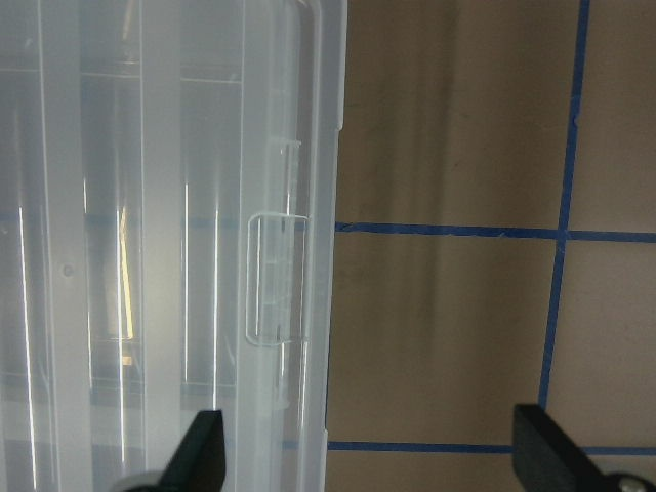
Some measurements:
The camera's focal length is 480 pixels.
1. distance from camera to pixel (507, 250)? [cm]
I'd say 47.9 cm.
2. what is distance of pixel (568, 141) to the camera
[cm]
I'd say 46.3 cm.
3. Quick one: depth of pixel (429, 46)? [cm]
44.7 cm.
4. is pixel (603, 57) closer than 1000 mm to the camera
yes
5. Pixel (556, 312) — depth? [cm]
The depth is 48.9 cm.
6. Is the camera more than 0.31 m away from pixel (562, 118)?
yes
